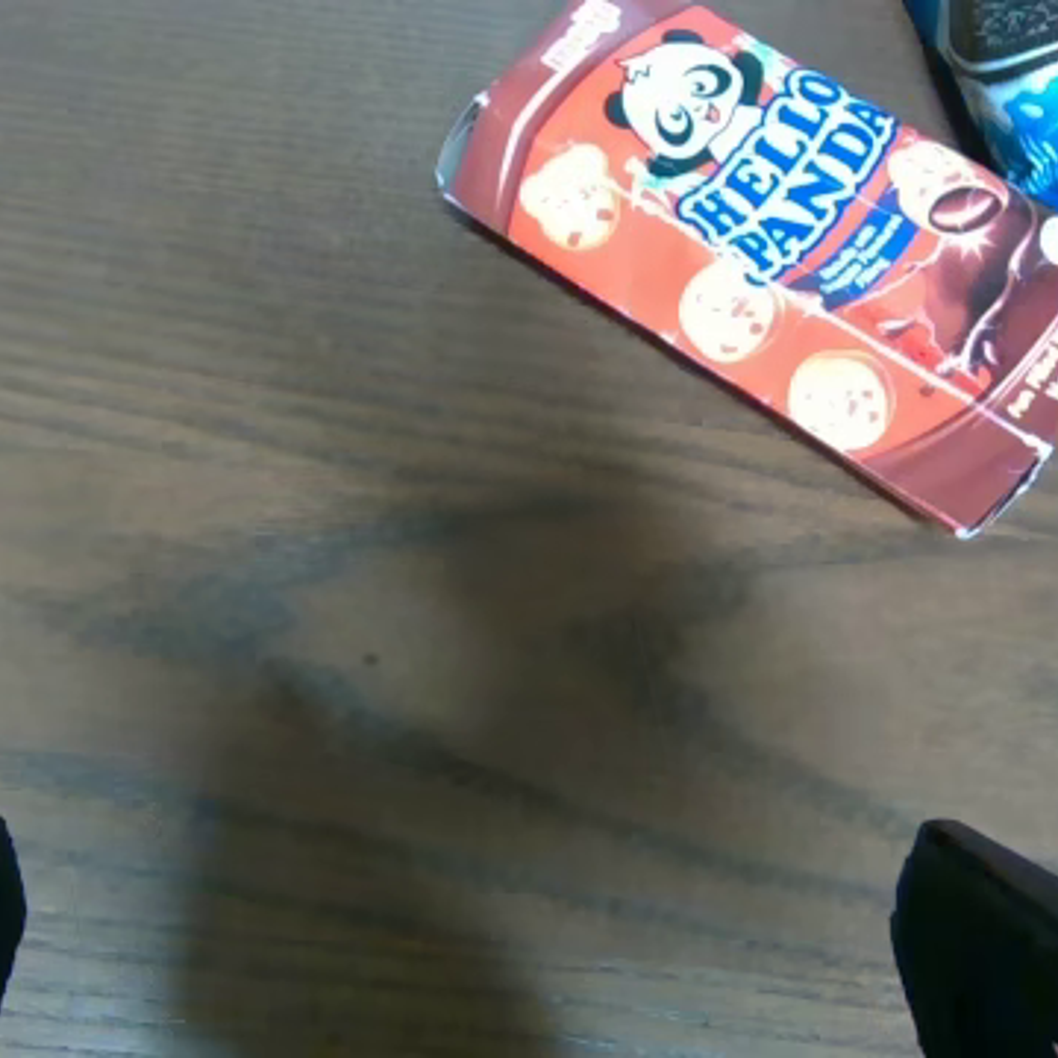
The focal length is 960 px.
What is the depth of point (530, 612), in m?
0.208
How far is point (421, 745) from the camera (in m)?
0.196
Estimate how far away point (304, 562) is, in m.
0.210
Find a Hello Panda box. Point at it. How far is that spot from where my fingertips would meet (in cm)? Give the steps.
Where the fingertips would meet: pixel (443, 870), depth ≈ 9.5 cm
Hello Panda box: pixel (839, 265), depth ≈ 19.7 cm
Forward = object depth - fingertip depth = 19.7 - 9.5 = 10.2 cm
Right of the fingertips ≈ 8.1 cm
Down from the fingertips ≈ -8.9 cm
Distance = sqrt(forward^2 + right^2 + down^2) = sqrt(10.2^2 + 8.1^2 + (-8.9)^2) = 15.8 cm
